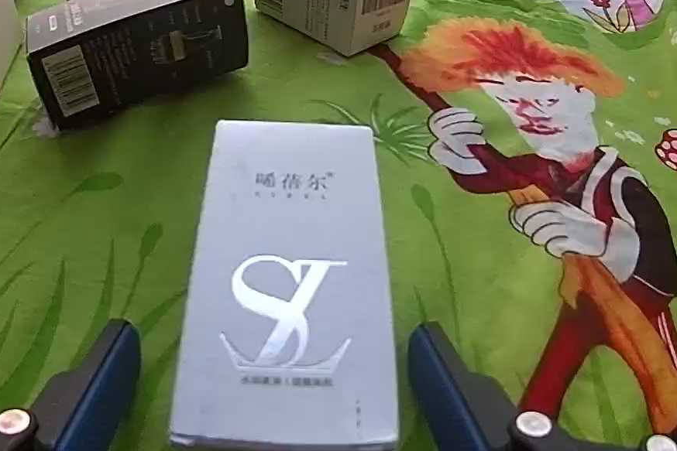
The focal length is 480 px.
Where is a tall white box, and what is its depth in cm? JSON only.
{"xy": [287, 362], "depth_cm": 8.5}
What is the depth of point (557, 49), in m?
0.225
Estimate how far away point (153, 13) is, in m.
0.158
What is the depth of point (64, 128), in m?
0.174
